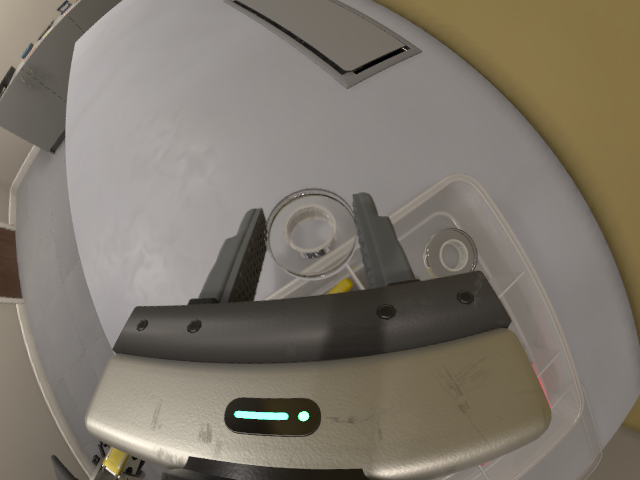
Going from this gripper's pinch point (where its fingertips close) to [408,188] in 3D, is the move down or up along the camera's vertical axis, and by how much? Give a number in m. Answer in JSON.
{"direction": "up", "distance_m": 0.037}

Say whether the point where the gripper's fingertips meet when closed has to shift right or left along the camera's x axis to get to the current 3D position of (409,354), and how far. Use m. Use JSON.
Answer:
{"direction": "right", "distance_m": 0.025}

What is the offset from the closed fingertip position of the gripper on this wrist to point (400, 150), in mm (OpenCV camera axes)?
(91, -80, 104)

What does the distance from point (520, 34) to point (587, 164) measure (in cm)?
17.6

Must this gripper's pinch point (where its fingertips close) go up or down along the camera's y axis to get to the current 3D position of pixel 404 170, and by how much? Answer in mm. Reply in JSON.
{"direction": "up", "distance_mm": 57}

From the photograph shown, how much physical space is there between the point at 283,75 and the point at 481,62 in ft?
0.893

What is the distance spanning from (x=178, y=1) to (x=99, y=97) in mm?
319

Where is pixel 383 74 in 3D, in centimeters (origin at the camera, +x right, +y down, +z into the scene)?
(7.9, -20.7, 27.6)

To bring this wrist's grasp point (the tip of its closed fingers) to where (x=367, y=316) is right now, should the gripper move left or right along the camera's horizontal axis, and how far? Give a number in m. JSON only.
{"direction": "right", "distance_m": 0.017}

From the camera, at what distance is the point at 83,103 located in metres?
0.358

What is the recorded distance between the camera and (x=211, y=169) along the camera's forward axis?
10.86 inches

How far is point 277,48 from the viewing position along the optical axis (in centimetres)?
30.3

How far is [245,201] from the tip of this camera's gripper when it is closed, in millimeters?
135

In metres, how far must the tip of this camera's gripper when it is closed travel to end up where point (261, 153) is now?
0.156

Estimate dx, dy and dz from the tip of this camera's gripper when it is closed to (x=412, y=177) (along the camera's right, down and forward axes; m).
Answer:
(0.100, -0.049, 0.098)

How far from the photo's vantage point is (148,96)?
319 mm

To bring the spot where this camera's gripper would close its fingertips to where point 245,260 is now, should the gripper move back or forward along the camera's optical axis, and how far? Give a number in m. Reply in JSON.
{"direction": "back", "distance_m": 0.041}

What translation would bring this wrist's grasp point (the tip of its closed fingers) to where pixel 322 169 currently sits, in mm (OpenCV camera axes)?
(9, -58, 109)

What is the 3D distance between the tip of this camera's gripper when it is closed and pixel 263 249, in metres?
0.034

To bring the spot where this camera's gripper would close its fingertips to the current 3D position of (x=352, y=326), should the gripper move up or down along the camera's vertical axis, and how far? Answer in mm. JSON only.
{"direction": "down", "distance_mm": 34}
